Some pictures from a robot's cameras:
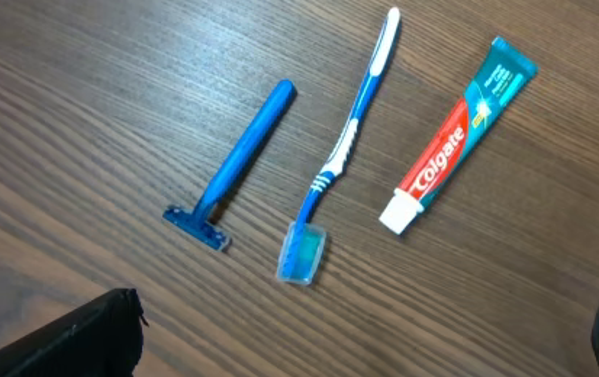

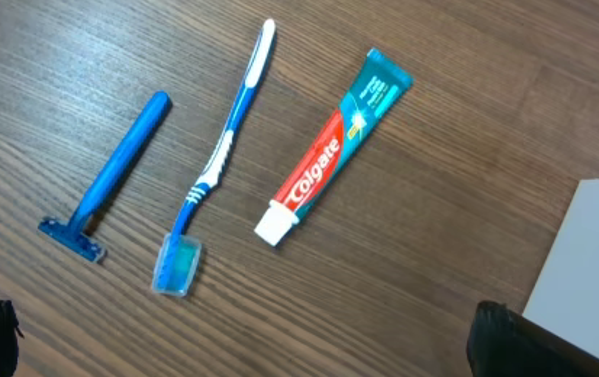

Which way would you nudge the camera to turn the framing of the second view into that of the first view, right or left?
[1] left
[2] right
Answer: 1
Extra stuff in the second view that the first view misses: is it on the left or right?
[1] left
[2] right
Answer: 2
